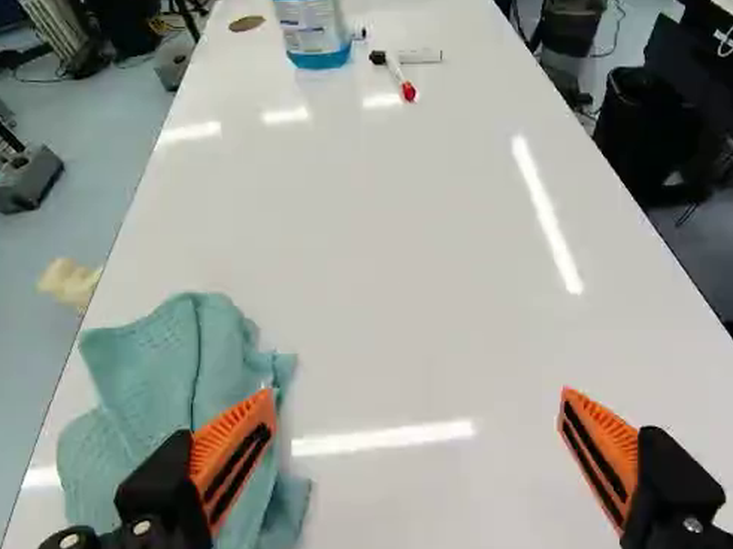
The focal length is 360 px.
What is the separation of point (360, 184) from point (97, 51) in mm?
3622

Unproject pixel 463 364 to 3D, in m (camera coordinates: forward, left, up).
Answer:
(0.285, -0.081, -0.076)

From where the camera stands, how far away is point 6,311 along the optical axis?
1613 mm

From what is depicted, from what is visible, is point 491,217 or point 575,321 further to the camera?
point 491,217

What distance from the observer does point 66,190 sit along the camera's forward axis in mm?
2094

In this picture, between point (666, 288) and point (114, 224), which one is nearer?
point (666, 288)

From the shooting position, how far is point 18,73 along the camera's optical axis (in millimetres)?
3344

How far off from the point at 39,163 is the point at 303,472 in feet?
8.264

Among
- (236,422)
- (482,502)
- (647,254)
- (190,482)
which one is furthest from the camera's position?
(647,254)

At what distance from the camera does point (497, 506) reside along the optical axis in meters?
0.216

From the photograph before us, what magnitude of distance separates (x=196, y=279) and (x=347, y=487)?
263mm

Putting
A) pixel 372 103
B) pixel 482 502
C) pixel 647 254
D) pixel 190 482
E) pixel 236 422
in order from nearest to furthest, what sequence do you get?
pixel 190 482 < pixel 236 422 < pixel 482 502 < pixel 647 254 < pixel 372 103

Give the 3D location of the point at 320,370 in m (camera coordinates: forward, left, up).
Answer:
(0.304, 0.039, -0.082)

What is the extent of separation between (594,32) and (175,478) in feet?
7.513

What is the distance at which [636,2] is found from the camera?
2.485 meters

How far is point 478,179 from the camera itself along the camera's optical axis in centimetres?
42.9

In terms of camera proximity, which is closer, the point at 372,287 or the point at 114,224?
the point at 372,287

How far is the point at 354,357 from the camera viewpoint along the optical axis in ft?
1.008

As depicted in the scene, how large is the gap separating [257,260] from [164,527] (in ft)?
1.021

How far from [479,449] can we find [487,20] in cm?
77.1

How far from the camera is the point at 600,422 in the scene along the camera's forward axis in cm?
12.8

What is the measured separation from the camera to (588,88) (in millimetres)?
1872

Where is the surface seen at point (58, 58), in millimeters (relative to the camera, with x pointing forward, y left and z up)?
(3359, 2451, 1714)
